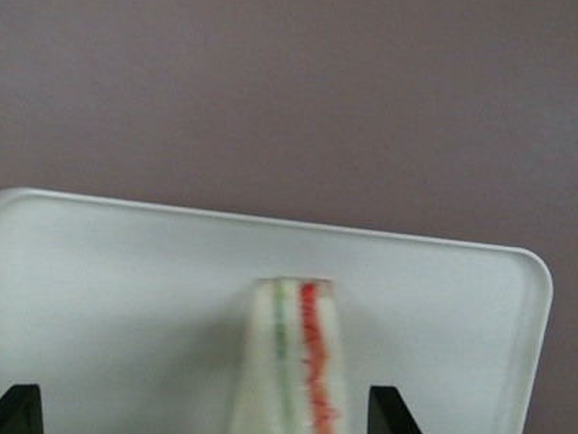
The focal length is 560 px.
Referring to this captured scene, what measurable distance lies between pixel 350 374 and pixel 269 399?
7.1 centimetres

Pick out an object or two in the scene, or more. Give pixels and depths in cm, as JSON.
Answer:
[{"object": "sandwich", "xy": [293, 423], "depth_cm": 31.3}, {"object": "cream tray", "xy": [74, 293], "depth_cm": 32.0}]

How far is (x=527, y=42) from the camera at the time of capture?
37.3 centimetres

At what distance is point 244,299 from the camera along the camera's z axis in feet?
1.13

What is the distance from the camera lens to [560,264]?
402 mm

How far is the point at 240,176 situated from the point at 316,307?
0.09 m

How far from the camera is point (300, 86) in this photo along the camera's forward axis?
0.34m

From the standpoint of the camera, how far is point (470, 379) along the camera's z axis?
39.2 centimetres

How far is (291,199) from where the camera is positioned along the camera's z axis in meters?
0.35

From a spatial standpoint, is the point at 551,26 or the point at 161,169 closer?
the point at 161,169

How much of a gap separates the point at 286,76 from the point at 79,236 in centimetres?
15.6

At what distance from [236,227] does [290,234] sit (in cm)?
3.5

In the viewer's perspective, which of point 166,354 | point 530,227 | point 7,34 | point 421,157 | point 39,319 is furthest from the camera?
point 530,227

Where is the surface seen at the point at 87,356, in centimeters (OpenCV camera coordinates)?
(-12.2, 8.4, 32.7)

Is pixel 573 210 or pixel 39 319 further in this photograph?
pixel 573 210

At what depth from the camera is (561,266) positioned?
1.319ft

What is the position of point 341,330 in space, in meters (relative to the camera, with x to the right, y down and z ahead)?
(0.034, 0.074, 0.364)

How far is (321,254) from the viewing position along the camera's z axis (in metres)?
0.35
